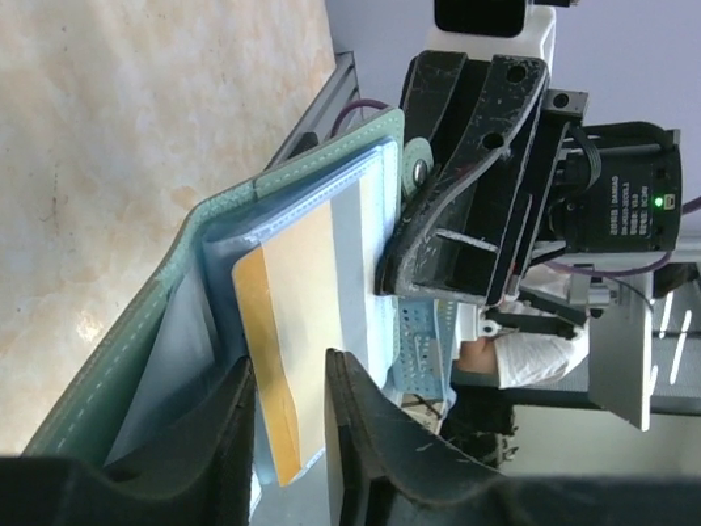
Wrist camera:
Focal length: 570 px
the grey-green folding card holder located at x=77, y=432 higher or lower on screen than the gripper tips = lower
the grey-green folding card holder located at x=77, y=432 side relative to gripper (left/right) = left
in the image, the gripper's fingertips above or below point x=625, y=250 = below
